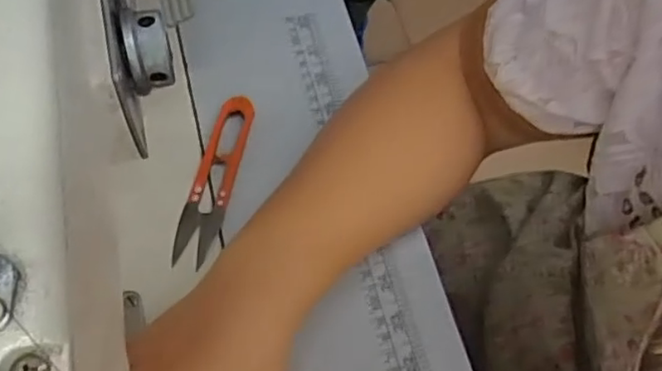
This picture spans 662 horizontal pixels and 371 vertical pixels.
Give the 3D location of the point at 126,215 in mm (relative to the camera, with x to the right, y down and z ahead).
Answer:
(-124, 18, 386)

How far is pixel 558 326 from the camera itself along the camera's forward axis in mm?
523

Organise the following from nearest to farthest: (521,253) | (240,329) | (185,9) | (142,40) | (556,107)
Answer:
(142,40)
(240,329)
(556,107)
(185,9)
(521,253)

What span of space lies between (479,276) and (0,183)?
48.1 cm

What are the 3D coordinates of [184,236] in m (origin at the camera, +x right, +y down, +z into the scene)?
(-0.090, 0.031, 0.393)

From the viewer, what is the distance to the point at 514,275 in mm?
551

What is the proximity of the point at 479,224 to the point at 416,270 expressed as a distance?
219mm

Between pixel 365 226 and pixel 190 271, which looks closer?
pixel 365 226

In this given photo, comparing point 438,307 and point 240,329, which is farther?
point 438,307

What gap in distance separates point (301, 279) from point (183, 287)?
9.7cm

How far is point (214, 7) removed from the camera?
18.67 inches

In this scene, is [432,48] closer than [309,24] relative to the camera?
Yes

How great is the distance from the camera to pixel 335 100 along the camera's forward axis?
0.450 metres

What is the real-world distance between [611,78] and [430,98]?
0.103m

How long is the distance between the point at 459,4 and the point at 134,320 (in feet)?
5.365

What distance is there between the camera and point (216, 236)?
397 millimetres

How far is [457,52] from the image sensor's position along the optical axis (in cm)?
39.7

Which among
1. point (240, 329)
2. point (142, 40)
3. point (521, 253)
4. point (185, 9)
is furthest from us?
point (521, 253)

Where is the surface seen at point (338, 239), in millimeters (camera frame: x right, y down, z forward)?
(4, 29, 338)

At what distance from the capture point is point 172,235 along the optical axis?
1.285 feet

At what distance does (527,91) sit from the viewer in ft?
1.147

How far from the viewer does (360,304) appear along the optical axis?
0.384 meters

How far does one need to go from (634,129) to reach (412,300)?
0.158 meters
